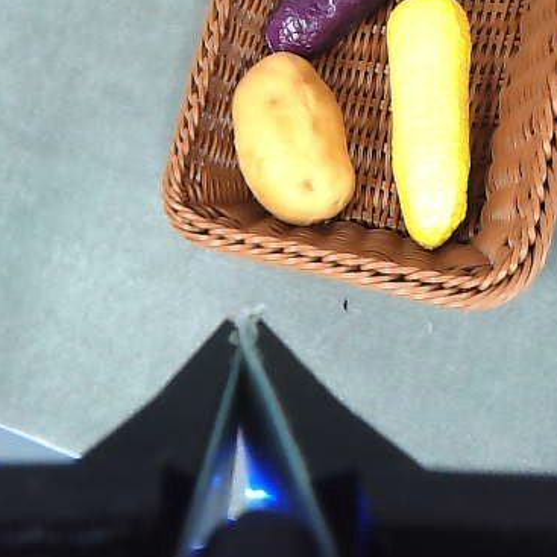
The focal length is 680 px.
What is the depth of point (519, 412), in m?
0.343
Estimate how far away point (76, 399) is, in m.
0.420
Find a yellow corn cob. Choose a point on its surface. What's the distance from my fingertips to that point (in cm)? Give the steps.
Where the fingertips would meet: pixel (251, 333), depth ≈ 13.4 cm
Yellow corn cob: pixel (430, 43), depth ≈ 34.0 cm
Ahead = object depth - fingertip depth = 34.0 - 13.4 = 20.6 cm
Right of the fingertips ≈ 8.9 cm
Down from the fingertips ≈ -10.4 cm
Distance = sqrt(ahead^2 + right^2 + down^2) = sqrt(20.6^2 + 8.9^2 + (-10.4)^2) = 24.7 cm
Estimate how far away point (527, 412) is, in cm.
34.2
